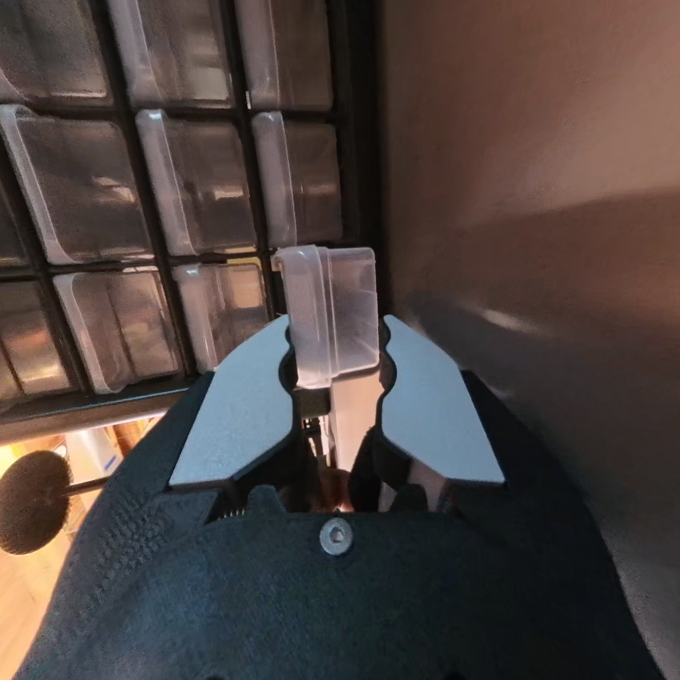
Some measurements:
<question>Need depth of the surface at [358, 184] from the camera. (in inches)</question>
<answer>5.2</answer>
<question>Can you tell me whether the surface at [33, 270] or the surface at [568, 328] is closer to the camera?</question>
<answer>surface at [568, 328]</answer>
<question>Tell me the distance from the viewpoint to the surface at [453, 227]. (in inches)</question>
<answer>3.8</answer>
<question>Relative to the camera, is the surface at [448, 379] nearer than the surface at [47, 385]? True or false?</question>
<answer>true</answer>
<question>depth of the surface at [294, 34]
(in inches)</question>
<answer>4.8</answer>
